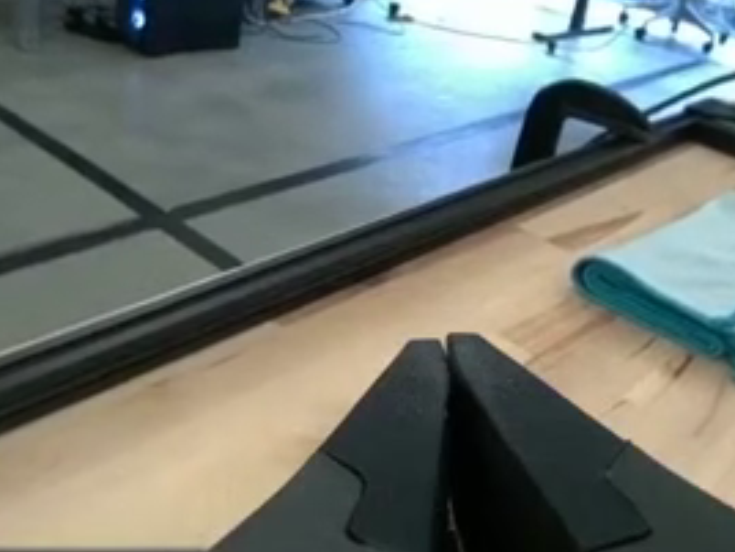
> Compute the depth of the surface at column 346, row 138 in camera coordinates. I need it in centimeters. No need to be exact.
about 292 cm
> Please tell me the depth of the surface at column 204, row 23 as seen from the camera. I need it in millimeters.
about 3446 mm
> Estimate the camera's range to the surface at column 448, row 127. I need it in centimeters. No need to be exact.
about 319 cm
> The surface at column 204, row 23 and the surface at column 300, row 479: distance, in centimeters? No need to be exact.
about 358 cm
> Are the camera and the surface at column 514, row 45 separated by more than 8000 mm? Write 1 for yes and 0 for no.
0
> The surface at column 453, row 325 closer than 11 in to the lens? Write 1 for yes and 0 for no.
0
